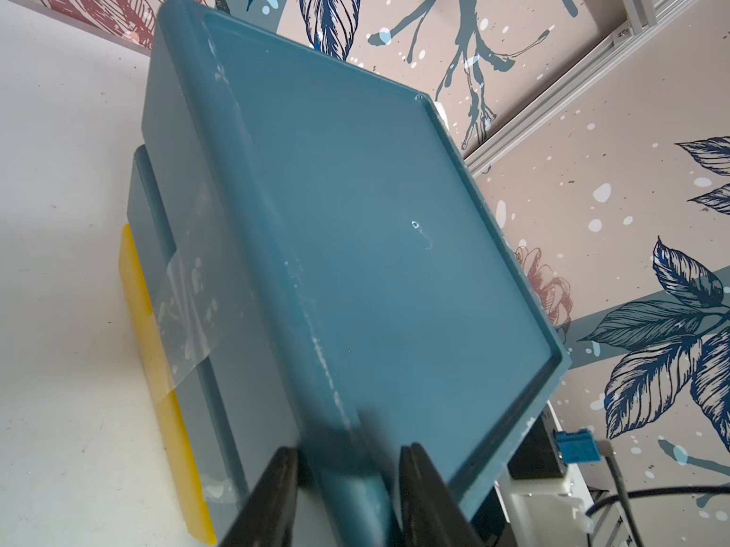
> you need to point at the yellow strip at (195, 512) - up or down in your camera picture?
down
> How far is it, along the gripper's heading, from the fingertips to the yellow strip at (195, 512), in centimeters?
~6.4 cm
